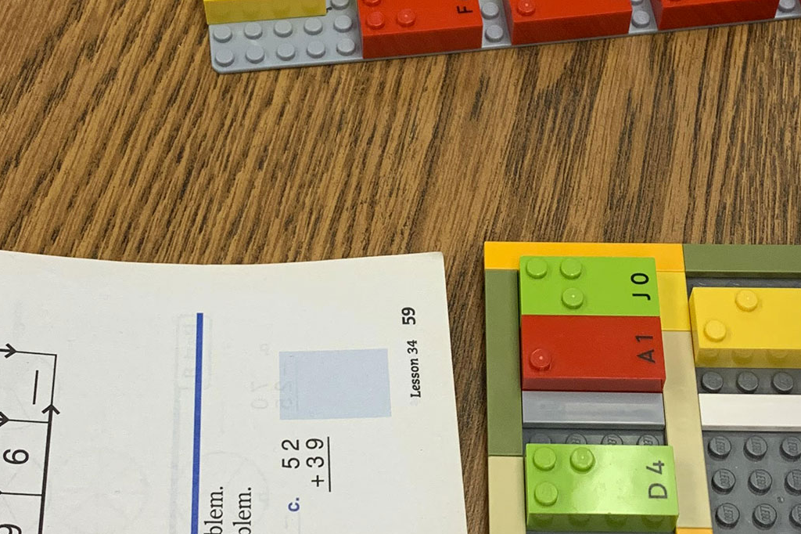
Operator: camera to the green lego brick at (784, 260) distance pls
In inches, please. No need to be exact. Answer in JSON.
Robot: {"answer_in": 16}
